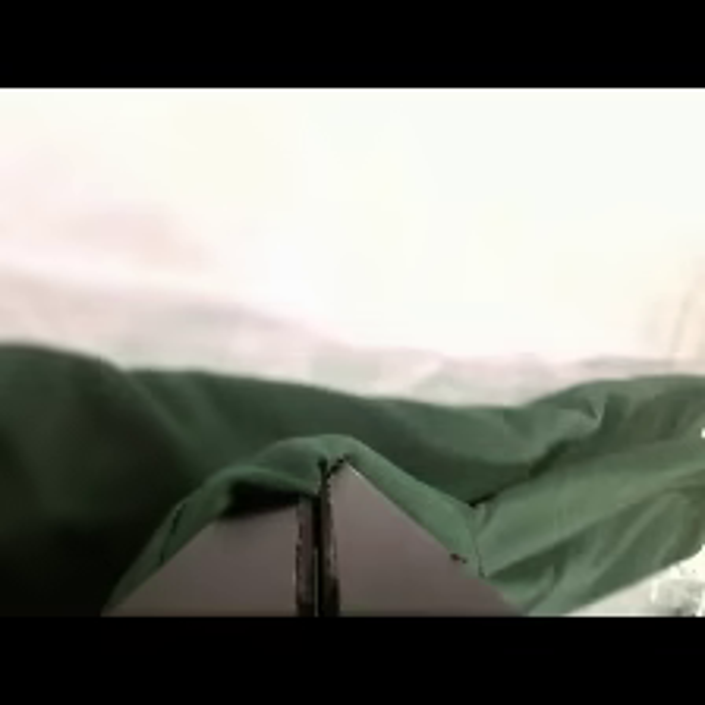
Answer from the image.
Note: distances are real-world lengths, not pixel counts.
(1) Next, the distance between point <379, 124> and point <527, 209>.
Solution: 11.5 cm
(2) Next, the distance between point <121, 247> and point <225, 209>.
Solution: 3.7 cm
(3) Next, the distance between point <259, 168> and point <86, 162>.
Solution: 5.8 cm
